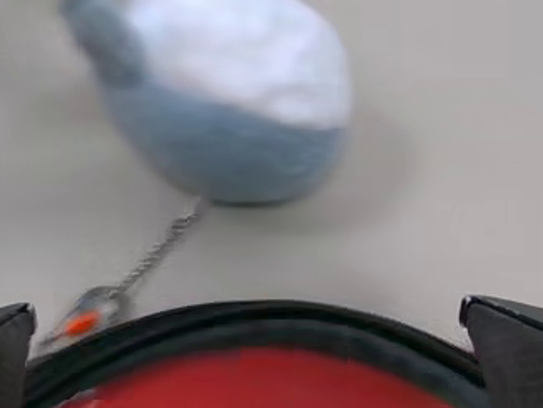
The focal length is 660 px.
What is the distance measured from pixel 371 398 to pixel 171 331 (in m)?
0.055

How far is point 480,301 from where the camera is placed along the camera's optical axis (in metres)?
0.106

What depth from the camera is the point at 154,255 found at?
7.99 inches

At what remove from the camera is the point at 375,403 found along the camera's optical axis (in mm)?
167

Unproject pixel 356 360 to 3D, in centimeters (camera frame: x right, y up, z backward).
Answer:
(2.2, -4.1, -17.6)

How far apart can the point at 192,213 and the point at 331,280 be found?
0.051m

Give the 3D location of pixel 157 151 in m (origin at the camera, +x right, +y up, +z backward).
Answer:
(-0.035, 0.016, -0.201)

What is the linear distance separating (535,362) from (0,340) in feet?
0.230

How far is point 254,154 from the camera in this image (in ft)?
0.654

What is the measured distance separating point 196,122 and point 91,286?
0.058 meters

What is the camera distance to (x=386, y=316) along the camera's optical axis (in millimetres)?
190

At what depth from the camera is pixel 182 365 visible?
172 millimetres

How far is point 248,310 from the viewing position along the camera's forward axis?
0.593 feet

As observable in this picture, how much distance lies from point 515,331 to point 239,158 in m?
0.118

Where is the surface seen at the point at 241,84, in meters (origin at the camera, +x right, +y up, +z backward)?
(-0.009, 0.034, -0.192)

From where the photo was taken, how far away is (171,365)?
0.563ft

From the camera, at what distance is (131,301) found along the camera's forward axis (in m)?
0.189

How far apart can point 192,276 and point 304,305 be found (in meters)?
0.036
